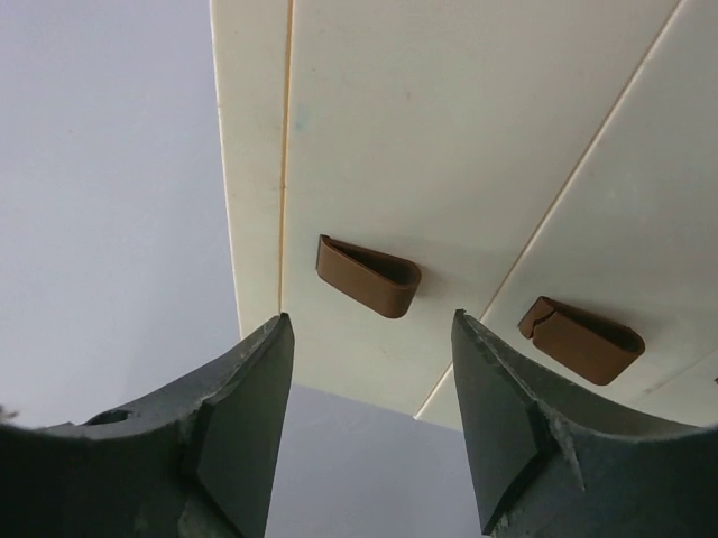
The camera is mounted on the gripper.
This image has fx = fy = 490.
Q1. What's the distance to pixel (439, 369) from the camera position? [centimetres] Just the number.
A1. 21.0

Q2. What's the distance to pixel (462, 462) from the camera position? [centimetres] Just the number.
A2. 46.9

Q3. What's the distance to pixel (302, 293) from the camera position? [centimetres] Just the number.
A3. 19.1

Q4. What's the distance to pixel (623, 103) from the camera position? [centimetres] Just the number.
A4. 10.3

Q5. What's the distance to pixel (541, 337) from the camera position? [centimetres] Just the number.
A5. 16.0

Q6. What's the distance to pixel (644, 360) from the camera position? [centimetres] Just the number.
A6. 16.6

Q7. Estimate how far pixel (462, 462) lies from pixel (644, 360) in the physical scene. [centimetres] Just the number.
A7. 34.2

